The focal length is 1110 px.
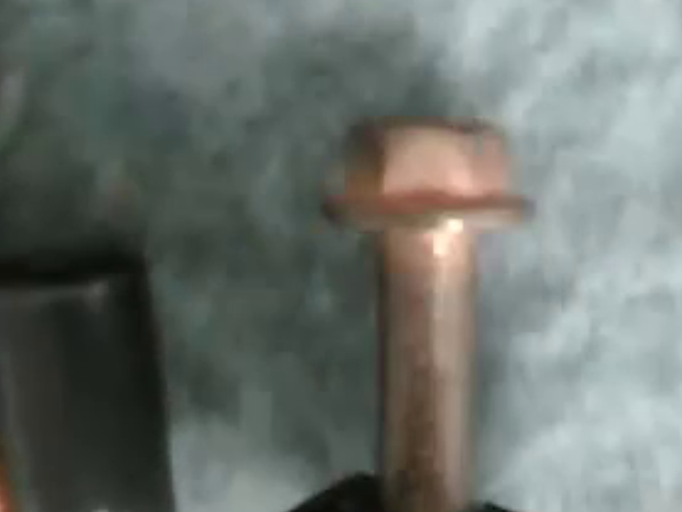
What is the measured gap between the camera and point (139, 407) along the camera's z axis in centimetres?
12.5

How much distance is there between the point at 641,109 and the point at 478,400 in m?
0.038

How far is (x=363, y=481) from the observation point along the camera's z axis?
12.0 centimetres

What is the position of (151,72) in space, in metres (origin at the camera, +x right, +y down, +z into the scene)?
(-0.021, -0.020, 0.128)

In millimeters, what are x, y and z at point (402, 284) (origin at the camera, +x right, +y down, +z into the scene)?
(6, 3, 109)

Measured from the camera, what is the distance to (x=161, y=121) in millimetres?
129

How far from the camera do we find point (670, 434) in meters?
0.125

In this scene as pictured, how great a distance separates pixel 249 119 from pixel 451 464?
0.044 m

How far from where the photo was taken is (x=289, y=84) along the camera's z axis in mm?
125

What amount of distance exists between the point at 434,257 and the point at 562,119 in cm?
2.5

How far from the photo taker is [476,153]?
106mm

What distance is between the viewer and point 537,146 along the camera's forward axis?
0.121 metres

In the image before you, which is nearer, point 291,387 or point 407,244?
point 407,244

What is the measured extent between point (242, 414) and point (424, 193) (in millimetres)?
44

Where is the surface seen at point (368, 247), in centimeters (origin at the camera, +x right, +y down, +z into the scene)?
(0.3, -0.1, 12.8)

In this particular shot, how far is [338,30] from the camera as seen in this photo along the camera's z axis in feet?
0.402

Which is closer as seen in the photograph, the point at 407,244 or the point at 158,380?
the point at 407,244

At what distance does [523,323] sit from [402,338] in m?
0.021

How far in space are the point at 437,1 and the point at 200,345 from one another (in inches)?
1.92

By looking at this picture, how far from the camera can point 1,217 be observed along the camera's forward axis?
136mm
